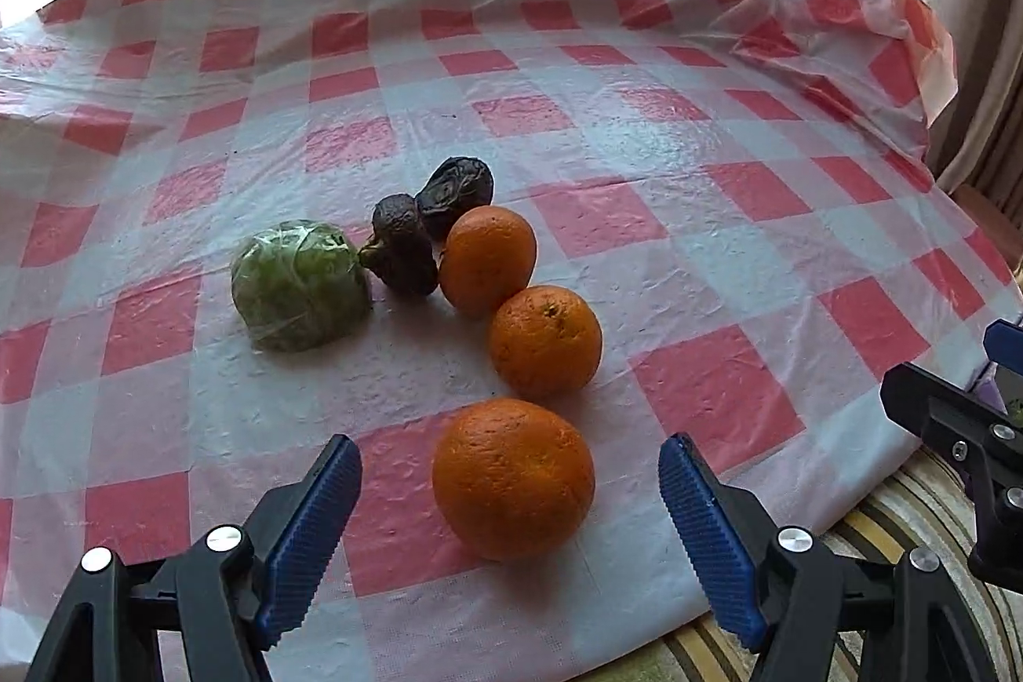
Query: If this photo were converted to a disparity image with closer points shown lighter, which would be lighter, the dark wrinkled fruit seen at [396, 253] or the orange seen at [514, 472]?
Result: the orange
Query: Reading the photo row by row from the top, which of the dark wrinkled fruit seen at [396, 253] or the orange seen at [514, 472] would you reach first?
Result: the dark wrinkled fruit
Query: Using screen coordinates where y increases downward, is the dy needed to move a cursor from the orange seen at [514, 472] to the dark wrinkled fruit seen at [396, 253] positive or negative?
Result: negative
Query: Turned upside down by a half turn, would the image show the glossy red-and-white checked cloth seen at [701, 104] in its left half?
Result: yes
